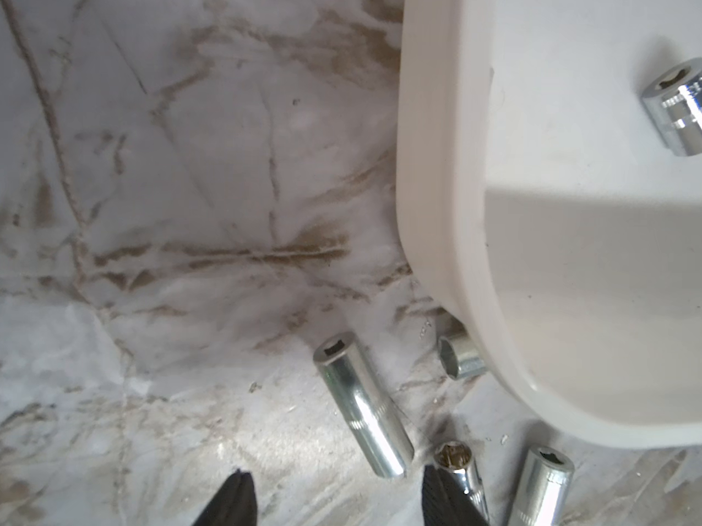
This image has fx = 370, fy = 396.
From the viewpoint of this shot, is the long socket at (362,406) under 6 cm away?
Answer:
no
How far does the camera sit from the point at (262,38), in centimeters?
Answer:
Its depth is about 11.3 cm.
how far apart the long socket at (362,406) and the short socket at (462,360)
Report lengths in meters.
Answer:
About 0.037 m, straight-line.
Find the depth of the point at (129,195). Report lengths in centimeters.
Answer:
Estimated at 11.0 cm.
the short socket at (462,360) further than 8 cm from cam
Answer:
yes
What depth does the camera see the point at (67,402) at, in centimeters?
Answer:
Close to 11.3 cm.
